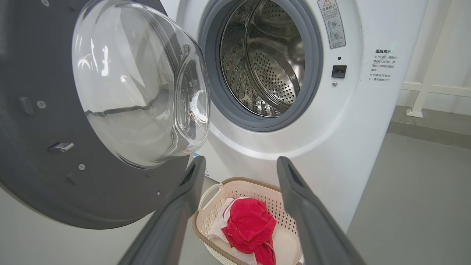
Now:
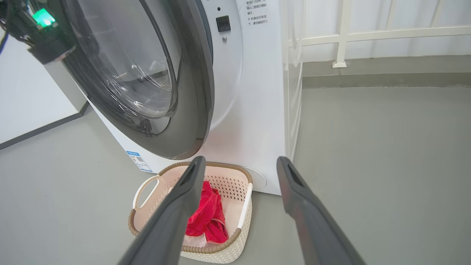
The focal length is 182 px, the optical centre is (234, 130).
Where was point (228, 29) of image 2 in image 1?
[341, 77]
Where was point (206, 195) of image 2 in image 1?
[265, 218]
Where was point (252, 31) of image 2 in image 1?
[370, 85]
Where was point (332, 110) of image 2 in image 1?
[399, 161]
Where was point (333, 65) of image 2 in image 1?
[407, 113]
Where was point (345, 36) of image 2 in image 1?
[428, 86]
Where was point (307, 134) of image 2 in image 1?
[369, 181]
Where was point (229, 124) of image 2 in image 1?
[308, 158]
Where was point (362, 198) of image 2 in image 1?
out of view
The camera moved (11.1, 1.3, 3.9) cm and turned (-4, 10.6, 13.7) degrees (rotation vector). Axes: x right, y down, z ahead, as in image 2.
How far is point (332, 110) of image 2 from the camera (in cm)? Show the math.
Match in image 1: (399, 161)
Lens distortion: too large to triangulate
Depth by eye ≈ 81.3 cm
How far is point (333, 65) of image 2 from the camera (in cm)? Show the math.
Match in image 1: (407, 113)
Lens distortion: too large to triangulate
Depth by eye ≈ 99.3 cm
